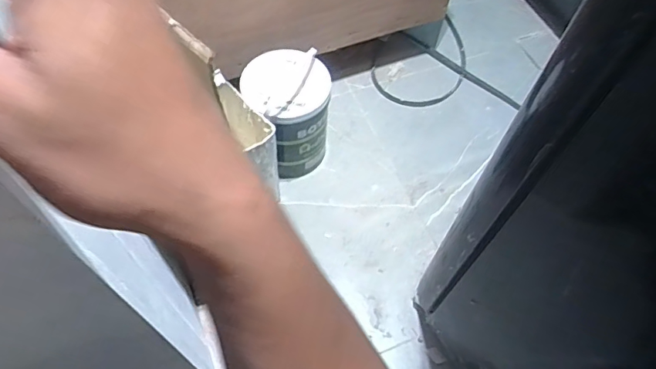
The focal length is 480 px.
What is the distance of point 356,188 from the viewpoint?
1004 mm

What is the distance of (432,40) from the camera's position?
122.5 centimetres

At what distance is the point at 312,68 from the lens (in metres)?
0.907

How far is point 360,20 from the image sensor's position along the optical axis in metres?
1.014

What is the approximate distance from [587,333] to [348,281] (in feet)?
1.350

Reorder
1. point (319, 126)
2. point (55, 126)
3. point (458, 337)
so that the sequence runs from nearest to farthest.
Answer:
1. point (55, 126)
2. point (458, 337)
3. point (319, 126)

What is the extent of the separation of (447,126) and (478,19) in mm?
398

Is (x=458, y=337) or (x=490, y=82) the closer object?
(x=458, y=337)

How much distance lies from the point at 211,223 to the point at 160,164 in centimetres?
2.6

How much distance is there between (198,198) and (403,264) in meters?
0.794

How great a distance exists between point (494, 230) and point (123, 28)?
0.474 meters

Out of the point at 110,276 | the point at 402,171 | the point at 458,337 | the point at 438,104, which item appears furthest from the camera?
the point at 438,104

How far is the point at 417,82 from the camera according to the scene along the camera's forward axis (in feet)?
3.808

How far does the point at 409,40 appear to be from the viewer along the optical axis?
123.1cm

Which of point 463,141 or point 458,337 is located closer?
point 458,337

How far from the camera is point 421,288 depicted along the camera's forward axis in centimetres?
84.8

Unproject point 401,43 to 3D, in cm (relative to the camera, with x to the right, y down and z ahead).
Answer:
(19.0, -36.2, 122.8)

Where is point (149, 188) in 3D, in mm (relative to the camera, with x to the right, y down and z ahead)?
(-58, 1, 156)

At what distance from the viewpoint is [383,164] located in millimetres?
1031

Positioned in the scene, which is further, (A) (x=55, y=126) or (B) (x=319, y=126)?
(B) (x=319, y=126)

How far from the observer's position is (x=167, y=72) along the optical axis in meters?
0.158

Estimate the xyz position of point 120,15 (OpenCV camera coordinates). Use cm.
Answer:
(-6.4, -5.3, 14.8)

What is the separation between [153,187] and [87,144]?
2.3 cm
